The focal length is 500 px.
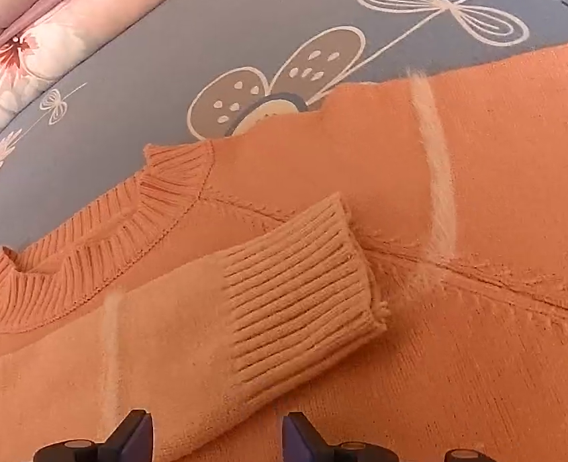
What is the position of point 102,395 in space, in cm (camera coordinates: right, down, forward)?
(-7.8, 7.0, 19.6)

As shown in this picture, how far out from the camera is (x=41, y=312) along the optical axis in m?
0.278

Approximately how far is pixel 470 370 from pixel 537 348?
0.076ft

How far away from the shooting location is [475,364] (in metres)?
0.148

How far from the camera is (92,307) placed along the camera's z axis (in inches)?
10.07

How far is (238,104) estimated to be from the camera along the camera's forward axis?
1.087 ft

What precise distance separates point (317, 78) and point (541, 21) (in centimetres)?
14.0

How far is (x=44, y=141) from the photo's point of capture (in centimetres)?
49.7

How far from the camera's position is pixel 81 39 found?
58.4 cm

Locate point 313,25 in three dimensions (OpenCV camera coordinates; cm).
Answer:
(2.5, -14.9, 34.2)

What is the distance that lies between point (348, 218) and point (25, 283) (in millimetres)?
226

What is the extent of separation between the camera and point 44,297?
0.288m

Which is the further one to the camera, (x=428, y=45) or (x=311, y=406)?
(x=428, y=45)

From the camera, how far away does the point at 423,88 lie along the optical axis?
0.763 ft

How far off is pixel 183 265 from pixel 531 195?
0.500 ft

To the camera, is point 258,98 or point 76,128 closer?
point 258,98

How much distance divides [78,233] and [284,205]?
16.5 cm

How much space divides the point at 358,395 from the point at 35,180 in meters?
0.404

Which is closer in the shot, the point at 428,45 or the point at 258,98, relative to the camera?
the point at 428,45

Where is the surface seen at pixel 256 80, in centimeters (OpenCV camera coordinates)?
(-1.7, -10.5, 33.7)

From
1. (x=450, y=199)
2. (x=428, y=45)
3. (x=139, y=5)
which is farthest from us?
(x=139, y=5)

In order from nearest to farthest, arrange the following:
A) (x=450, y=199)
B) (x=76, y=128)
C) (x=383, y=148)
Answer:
1. (x=450, y=199)
2. (x=383, y=148)
3. (x=76, y=128)

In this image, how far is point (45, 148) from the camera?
1.589 ft
